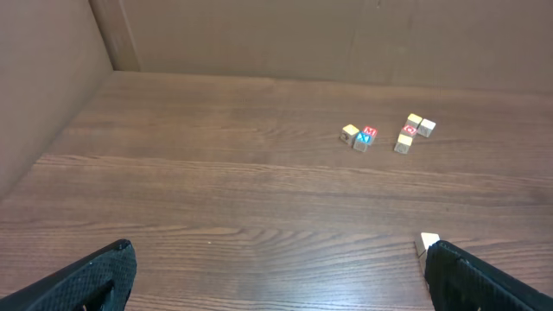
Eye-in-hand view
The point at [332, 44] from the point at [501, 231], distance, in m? Around 0.610 metres.
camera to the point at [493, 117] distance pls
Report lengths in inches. Around 31.1 inches.
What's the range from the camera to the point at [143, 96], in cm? Around 78.3 centimetres.
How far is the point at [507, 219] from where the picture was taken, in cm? Around 54.9 centimetres.
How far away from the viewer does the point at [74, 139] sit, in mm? Around 647 millimetres.
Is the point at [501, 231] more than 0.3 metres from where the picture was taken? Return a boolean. True
